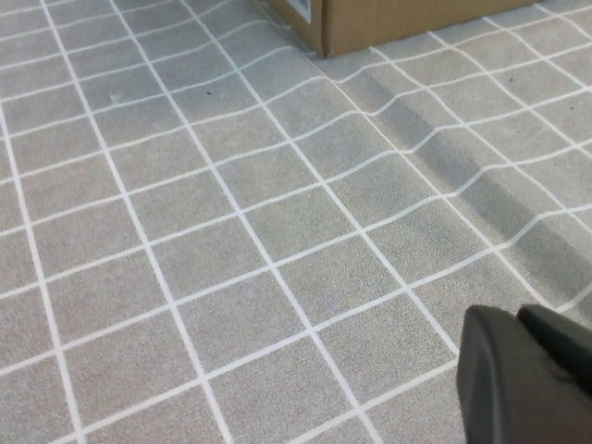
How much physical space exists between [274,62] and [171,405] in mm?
235

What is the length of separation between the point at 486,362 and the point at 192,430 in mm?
146

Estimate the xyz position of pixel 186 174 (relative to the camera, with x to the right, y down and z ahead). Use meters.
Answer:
(-0.057, -0.032, 0.301)

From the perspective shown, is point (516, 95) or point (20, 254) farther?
point (516, 95)

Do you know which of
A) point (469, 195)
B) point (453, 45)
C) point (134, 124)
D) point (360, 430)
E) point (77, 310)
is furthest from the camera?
point (453, 45)

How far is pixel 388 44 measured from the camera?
383 mm

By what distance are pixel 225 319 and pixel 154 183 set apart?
0.096m

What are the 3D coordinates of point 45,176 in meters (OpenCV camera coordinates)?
(-0.132, -0.031, 0.301)

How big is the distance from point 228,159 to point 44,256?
0.105 m

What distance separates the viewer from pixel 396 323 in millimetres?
235

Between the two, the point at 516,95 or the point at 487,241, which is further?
the point at 516,95

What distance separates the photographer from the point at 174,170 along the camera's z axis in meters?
0.303

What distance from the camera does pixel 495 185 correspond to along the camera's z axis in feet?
0.943

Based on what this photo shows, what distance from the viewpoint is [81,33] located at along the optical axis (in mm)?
401

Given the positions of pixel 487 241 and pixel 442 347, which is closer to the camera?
pixel 442 347

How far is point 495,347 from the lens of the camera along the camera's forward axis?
9.2 cm

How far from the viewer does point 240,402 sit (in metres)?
0.214

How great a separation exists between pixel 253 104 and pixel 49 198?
0.420ft

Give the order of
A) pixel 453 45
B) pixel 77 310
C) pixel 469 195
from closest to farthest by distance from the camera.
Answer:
pixel 77 310
pixel 469 195
pixel 453 45

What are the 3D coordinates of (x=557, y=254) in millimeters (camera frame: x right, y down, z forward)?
(119, 9, 256)

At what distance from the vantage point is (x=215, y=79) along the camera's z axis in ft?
1.176

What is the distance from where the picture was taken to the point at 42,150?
0.316 metres
